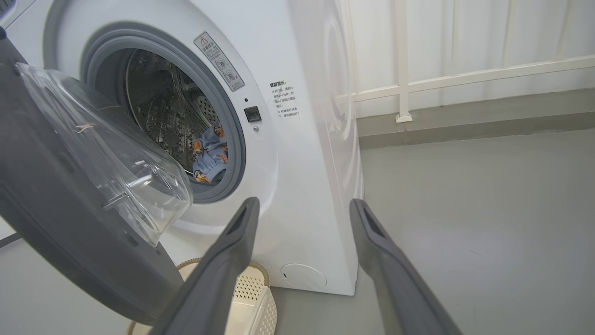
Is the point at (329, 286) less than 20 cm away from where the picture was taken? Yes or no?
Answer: No.
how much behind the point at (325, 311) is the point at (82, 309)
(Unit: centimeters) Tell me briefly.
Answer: Looks like 17 cm.
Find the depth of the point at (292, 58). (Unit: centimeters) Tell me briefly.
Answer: Looks like 26 cm.
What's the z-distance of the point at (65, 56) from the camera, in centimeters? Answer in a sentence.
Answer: I'd say 35 cm.
